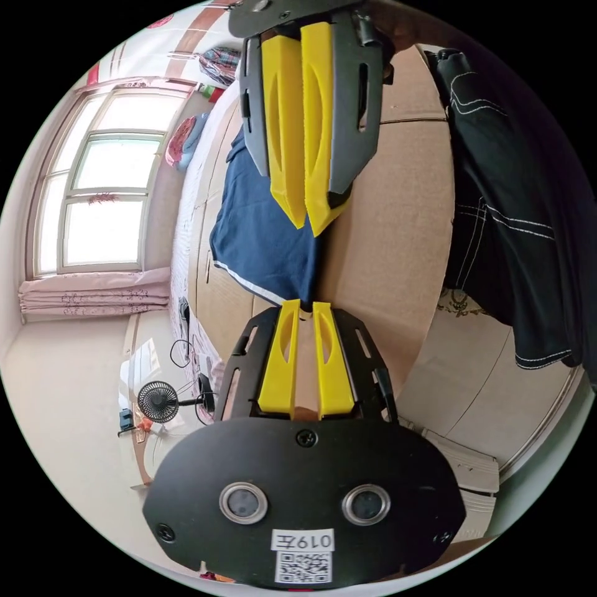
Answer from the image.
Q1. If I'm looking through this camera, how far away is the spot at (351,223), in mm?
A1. 279

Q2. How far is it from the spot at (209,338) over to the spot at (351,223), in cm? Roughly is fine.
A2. 103

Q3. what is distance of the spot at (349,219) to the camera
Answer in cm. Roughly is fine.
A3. 28

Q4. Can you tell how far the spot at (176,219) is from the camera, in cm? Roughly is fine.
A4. 297

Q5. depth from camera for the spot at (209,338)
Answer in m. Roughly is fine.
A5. 0.98

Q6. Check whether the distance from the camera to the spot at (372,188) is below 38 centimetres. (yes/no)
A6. yes

